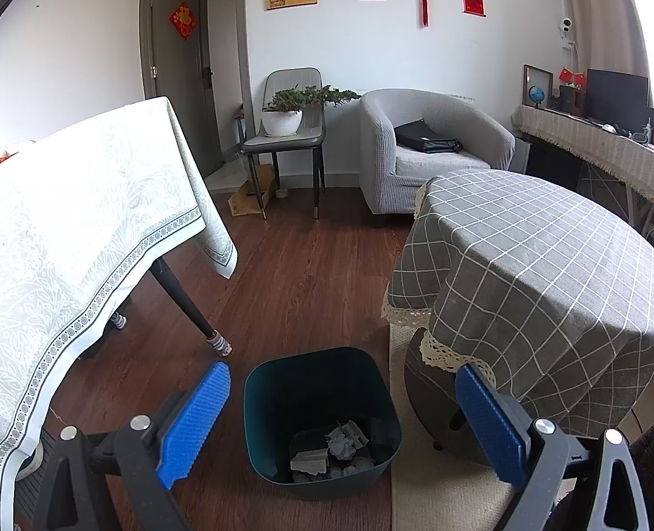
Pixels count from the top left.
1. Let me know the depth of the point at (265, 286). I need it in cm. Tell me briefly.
The point at (265, 286) appears at a camera distance of 108.6 centimeters.
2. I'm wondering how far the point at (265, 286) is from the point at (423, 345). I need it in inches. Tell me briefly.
Going straight from the point at (423, 345) to the point at (265, 286) covers 32.3 inches.
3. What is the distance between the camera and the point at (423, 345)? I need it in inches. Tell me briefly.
The point at (423, 345) is at a depth of 13.7 inches.
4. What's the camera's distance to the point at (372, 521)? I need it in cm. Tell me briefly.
The point at (372, 521) has a depth from the camera of 41.5 centimeters.
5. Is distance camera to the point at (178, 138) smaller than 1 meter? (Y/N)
Y
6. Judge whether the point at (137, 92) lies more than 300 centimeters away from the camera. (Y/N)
N
